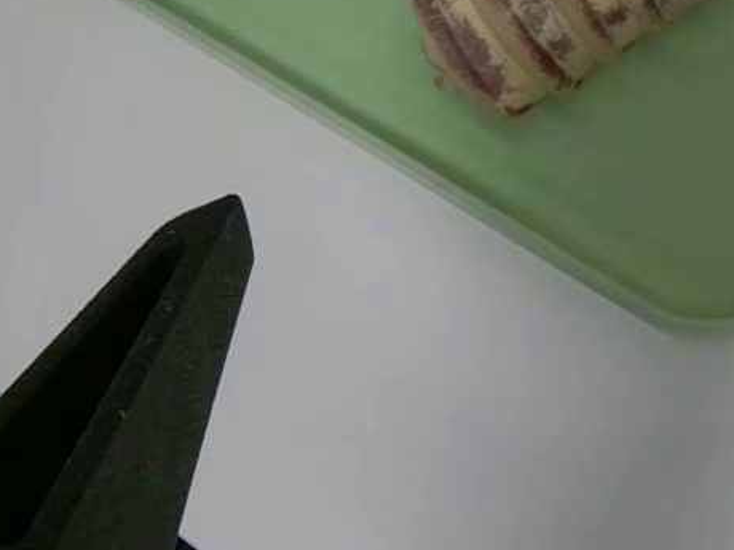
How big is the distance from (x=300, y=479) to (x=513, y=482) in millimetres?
70

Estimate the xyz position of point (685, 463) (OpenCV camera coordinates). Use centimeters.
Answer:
(9.3, 5.6, 29.4)

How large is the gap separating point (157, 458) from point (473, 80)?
0.220 m

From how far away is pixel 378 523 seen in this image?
1.079 ft

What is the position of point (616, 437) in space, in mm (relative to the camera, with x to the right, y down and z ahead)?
(75, 49, 303)

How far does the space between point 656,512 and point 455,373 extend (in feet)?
0.245

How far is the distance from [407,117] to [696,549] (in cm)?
16.2

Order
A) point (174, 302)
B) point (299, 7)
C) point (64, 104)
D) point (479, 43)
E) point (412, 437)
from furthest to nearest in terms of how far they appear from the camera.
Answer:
point (64, 104) > point (299, 7) > point (412, 437) > point (479, 43) > point (174, 302)

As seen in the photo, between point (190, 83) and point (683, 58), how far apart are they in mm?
169

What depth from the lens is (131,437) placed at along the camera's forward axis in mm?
92

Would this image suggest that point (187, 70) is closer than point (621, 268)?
No

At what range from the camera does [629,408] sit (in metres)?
0.302

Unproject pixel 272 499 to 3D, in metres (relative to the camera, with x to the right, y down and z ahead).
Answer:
(-0.029, 0.072, 0.344)

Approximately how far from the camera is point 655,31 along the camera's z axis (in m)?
0.305

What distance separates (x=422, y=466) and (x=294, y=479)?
43mm

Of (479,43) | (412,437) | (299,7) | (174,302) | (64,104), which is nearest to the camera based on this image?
(174,302)

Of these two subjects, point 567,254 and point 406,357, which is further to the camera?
point 406,357

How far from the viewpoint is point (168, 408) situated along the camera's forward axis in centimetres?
10.1

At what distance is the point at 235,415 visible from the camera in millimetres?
352

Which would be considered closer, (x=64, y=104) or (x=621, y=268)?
(x=621, y=268)

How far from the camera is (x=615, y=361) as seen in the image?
305mm

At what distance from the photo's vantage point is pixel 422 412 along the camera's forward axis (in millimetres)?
327

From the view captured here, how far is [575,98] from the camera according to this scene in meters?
0.317
